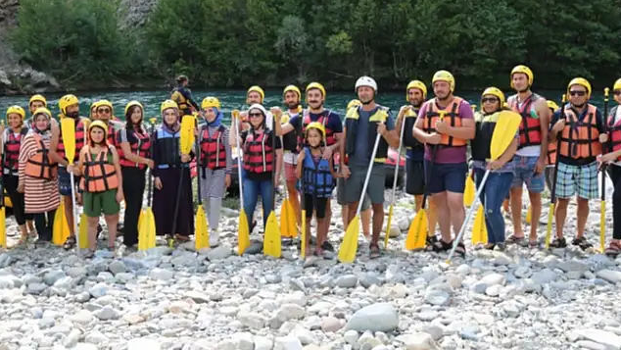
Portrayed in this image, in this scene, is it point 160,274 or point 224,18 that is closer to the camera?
point 160,274

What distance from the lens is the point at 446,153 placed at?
5.76 metres

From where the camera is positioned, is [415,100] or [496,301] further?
[415,100]

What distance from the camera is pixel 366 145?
19.5 feet

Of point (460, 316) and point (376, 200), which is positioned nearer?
point (460, 316)

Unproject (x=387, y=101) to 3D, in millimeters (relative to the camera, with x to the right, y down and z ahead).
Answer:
(3598, -3439, 29197)

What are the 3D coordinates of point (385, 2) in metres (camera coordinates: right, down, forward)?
(4.40, -10.12, 36.57)

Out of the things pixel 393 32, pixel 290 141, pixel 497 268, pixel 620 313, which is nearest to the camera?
pixel 620 313

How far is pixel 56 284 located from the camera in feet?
17.7

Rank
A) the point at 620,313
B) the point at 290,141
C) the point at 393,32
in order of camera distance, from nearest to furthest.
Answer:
the point at 620,313, the point at 290,141, the point at 393,32

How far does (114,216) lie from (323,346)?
3.23 m

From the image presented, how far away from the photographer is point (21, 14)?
126 feet

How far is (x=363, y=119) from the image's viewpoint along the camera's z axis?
594 centimetres

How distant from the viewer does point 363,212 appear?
6446mm

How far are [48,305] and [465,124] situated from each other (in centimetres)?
385

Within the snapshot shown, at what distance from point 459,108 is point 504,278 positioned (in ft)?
5.12

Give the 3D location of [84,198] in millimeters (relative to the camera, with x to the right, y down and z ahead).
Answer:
(-2253, 234, 6255)

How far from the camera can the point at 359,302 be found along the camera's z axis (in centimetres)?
473

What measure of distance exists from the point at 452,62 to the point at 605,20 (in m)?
8.82

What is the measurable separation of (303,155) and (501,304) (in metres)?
2.26

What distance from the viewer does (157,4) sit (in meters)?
43.6

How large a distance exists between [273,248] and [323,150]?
1.13 m

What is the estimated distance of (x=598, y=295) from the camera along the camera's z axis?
485cm
